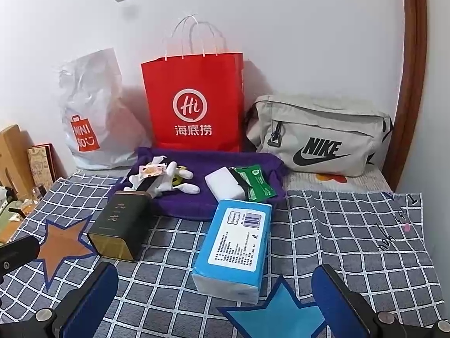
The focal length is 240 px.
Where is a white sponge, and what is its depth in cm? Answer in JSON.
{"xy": [222, 184], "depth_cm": 46.4}
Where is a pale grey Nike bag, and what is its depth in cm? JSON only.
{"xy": [315, 135], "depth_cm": 50.8}
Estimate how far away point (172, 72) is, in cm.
49.7
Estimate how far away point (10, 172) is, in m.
0.809
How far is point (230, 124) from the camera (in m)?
0.554
